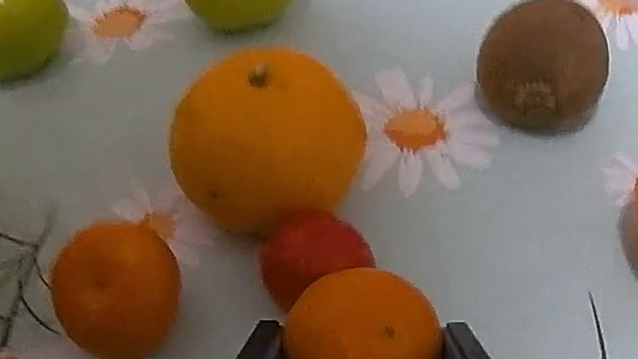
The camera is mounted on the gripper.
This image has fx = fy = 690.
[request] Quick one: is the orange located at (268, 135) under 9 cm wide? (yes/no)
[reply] yes
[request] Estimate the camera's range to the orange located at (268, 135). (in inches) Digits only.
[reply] 7.6
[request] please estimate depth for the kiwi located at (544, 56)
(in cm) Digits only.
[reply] 23.4
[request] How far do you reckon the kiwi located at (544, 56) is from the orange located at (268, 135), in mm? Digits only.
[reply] 105
